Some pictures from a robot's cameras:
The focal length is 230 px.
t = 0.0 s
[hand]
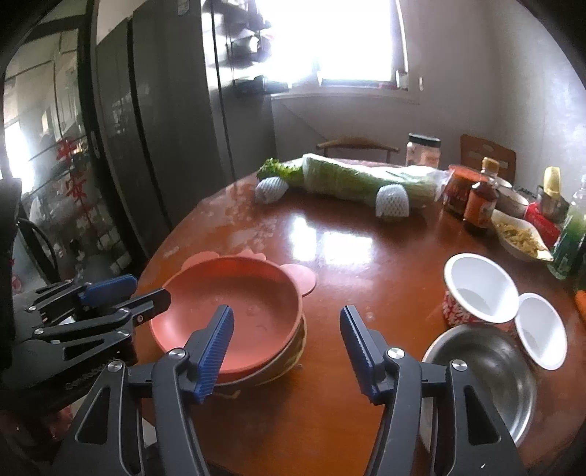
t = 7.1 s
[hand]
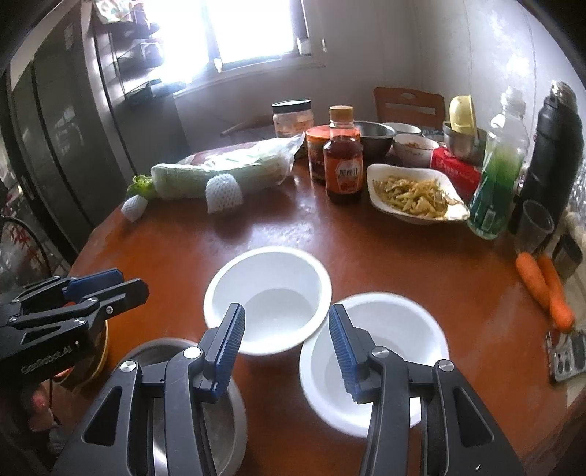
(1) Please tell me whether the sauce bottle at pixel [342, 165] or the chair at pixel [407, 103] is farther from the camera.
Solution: The chair
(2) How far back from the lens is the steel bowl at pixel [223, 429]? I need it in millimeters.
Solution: 144 mm
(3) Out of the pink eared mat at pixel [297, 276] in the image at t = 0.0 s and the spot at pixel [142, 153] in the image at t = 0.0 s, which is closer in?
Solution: The pink eared mat at pixel [297, 276] in the image at t = 0.0 s
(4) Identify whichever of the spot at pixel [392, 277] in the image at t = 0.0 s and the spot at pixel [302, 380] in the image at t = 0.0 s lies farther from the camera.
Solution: The spot at pixel [392, 277] in the image at t = 0.0 s
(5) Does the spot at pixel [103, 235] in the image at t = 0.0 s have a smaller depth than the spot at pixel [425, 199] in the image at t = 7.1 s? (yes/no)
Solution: No
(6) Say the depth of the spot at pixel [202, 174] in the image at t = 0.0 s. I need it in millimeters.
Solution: 928 mm
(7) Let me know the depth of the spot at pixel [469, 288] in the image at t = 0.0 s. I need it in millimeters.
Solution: 228 mm
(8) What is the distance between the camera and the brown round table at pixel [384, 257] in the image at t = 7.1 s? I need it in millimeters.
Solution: 263 mm
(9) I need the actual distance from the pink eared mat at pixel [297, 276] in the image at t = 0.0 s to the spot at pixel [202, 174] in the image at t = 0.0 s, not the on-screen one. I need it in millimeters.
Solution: 898 mm
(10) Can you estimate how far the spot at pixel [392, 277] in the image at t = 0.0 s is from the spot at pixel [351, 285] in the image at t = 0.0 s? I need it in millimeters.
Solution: 60 mm
